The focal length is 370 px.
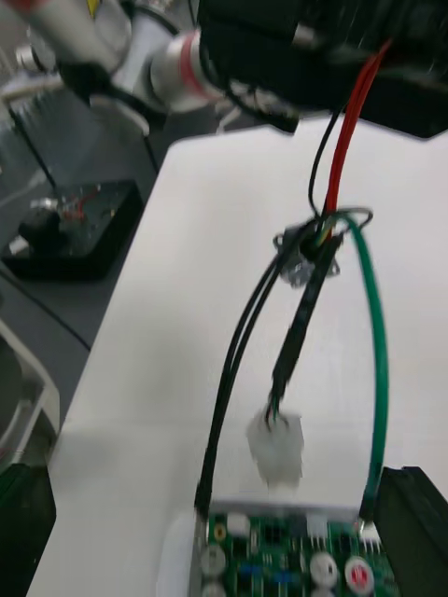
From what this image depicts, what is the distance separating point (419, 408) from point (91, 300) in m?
1.738

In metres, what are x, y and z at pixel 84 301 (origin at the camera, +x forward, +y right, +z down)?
(1.927, -0.706, 0.011)

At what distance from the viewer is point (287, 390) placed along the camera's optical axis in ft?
1.628

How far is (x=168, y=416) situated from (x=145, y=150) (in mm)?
2954

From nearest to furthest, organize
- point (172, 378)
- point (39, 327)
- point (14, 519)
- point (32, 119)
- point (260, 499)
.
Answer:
1. point (14, 519)
2. point (260, 499)
3. point (172, 378)
4. point (39, 327)
5. point (32, 119)

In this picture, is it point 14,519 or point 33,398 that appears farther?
point 33,398

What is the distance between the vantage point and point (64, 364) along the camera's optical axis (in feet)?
5.508

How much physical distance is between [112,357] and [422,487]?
564 mm

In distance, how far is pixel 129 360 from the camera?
58.7cm

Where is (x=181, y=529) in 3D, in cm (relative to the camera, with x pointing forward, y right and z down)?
(40.3, -4.1, 25.5)

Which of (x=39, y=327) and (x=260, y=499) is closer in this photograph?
(x=260, y=499)

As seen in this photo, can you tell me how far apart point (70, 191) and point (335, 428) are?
7.825 ft

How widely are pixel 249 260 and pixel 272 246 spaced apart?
0.179ft

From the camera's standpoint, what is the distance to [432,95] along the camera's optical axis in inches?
5.34

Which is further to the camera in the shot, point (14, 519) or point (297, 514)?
point (297, 514)

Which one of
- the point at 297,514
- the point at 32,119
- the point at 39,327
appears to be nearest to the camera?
the point at 297,514

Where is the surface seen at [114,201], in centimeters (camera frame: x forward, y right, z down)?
(217.9, -62.1, -58.7)

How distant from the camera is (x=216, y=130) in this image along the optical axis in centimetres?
299.9

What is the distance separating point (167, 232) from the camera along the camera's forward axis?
2.662 feet

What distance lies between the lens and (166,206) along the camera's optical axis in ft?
2.913

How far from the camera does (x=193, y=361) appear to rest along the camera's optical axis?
559 mm

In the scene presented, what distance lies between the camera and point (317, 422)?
45.8 centimetres

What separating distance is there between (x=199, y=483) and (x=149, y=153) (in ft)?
9.323
